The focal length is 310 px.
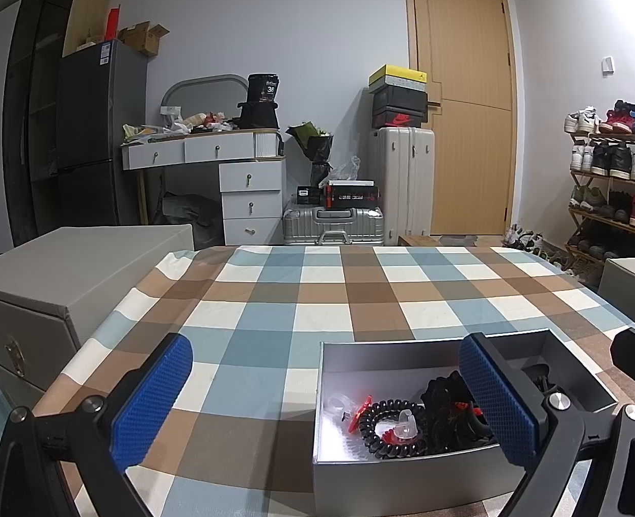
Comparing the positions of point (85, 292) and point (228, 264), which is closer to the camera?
point (85, 292)

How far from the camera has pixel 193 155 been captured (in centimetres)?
152.4

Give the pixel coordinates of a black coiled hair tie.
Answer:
(389, 433)

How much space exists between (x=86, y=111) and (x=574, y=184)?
121.88 inches

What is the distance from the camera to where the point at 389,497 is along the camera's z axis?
122 millimetres

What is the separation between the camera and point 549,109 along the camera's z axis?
1.585 meters

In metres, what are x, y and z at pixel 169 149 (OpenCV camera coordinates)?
(-0.813, -0.587, 1.514)

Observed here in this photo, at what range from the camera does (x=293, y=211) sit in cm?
145.2

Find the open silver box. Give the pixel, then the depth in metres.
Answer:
(406, 486), 0.118 metres

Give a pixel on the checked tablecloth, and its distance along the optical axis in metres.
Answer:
[325, 302], 0.389 metres

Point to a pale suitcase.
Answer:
(401, 185)

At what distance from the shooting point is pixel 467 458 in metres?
0.110

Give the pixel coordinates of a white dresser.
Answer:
[233, 175]

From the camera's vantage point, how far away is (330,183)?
141.7 cm

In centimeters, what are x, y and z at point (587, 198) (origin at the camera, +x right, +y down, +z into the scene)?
(138.5, -29.3, 114.7)

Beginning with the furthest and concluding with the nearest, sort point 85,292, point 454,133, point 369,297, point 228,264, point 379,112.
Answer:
point 454,133 > point 379,112 > point 228,264 > point 369,297 > point 85,292

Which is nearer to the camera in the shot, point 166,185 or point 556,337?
point 556,337

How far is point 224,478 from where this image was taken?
157 millimetres

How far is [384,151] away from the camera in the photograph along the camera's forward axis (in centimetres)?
156.1

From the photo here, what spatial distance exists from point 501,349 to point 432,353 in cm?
5.7

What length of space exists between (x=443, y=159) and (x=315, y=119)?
37.26 inches

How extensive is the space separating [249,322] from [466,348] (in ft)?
0.916

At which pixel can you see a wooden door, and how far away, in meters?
(468, 103), 1.899 meters
